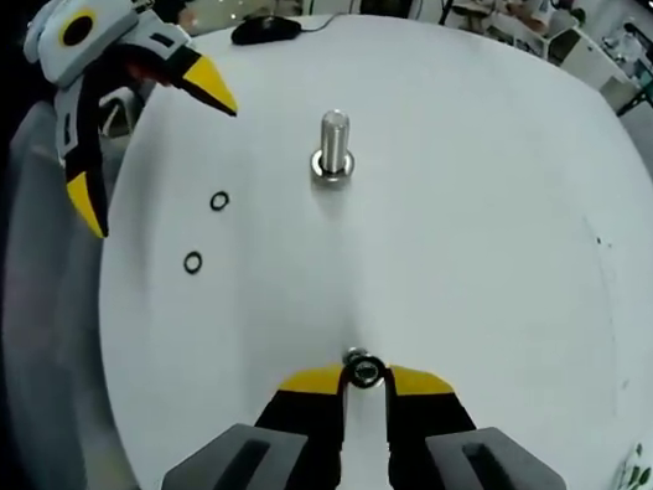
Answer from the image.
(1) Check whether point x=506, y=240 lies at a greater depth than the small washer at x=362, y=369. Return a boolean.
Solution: True
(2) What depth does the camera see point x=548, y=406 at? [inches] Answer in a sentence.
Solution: Seen from the camera, point x=548, y=406 lies at a depth of 5.8 inches.
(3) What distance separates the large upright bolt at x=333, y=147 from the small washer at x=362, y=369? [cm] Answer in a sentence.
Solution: The estimated distance from the small washer at x=362, y=369 to the large upright bolt at x=333, y=147 is 14.4 centimetres.
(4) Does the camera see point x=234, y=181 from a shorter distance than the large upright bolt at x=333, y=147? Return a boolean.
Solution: False
